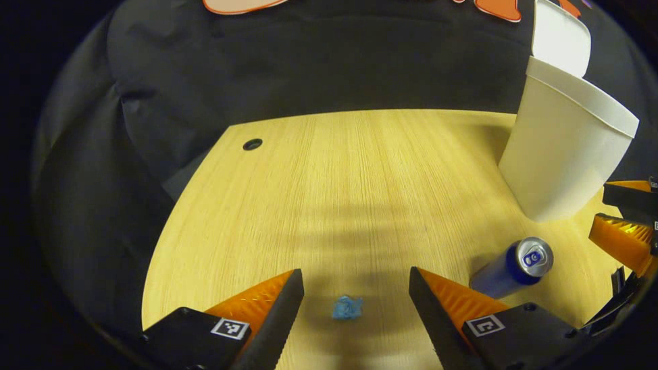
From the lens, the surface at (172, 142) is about 55.6 cm away.
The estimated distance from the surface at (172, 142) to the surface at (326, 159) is 53.1 cm.
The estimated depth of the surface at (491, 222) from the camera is 26.5 cm.
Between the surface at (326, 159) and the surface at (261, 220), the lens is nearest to the surface at (261, 220).
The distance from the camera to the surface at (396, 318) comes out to 19.9 cm.
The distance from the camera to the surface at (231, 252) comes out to 29.5 cm.
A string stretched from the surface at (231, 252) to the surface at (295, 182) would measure 18.1 cm.
